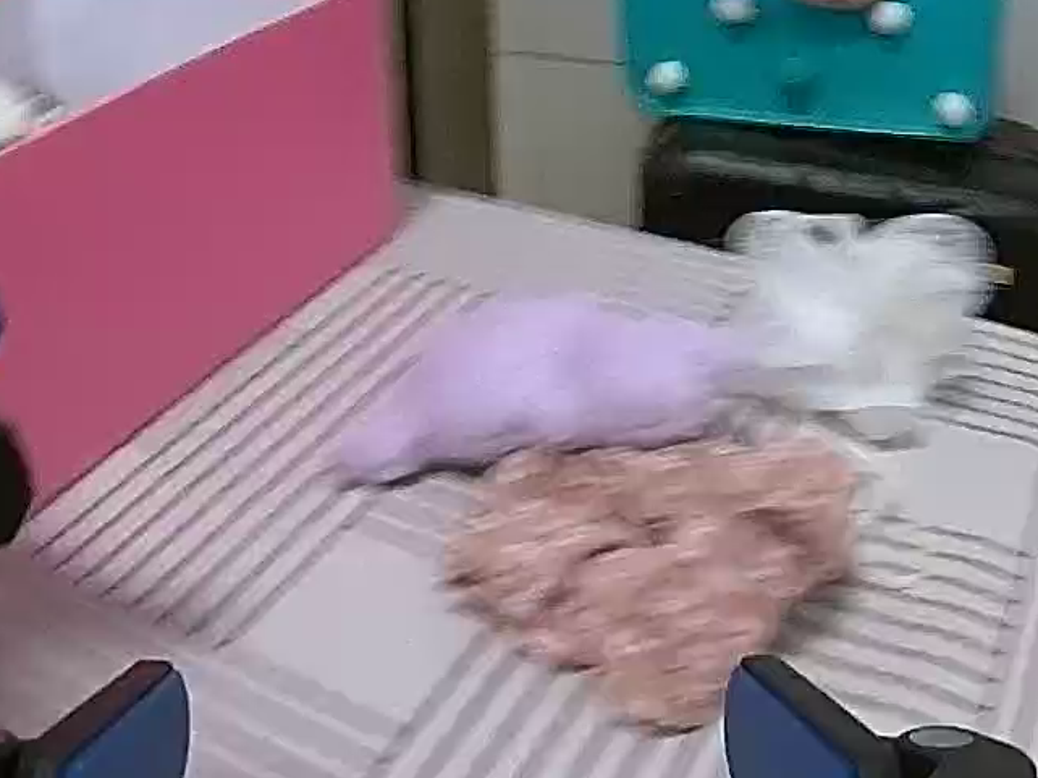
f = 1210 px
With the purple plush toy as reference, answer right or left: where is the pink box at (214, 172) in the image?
left
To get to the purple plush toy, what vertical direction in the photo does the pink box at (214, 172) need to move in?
down
